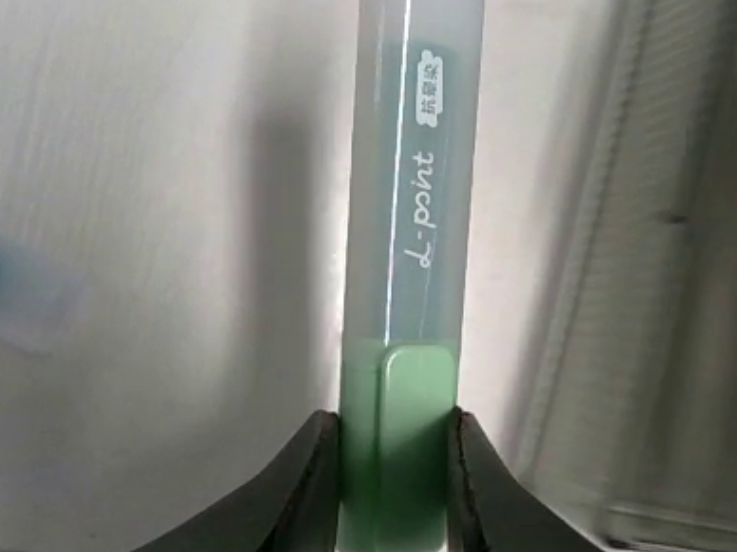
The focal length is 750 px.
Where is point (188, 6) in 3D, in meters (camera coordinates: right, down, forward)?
(-0.050, -0.075, 0.220)

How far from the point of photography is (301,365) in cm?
22.1

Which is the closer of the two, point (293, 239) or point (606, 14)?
point (293, 239)

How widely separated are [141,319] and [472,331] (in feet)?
0.32

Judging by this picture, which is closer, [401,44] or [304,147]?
[401,44]

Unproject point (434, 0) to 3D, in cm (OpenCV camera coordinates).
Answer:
(1.2, -4.9, 13.9)

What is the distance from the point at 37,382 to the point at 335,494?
11.5 cm

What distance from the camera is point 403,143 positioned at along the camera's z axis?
0.447 ft

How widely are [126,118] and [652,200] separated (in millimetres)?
167

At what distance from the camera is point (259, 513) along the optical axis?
0.307 ft

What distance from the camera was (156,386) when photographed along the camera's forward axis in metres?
0.21

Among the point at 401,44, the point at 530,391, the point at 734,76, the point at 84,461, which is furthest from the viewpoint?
the point at 734,76

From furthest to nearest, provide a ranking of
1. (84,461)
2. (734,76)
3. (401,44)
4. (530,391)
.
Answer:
(734,76)
(530,391)
(84,461)
(401,44)

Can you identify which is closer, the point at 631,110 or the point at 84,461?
the point at 84,461

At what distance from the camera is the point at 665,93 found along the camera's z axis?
0.824ft

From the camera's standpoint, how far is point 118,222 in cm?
21.3

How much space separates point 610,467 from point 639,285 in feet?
0.20

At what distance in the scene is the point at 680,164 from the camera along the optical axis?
9.90 inches

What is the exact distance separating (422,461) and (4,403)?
0.13 m

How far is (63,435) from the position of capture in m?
0.21

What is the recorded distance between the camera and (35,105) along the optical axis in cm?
21.0

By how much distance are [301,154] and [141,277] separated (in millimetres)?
58

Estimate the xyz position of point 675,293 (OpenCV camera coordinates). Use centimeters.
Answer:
(10.5, 0.6, 24.8)
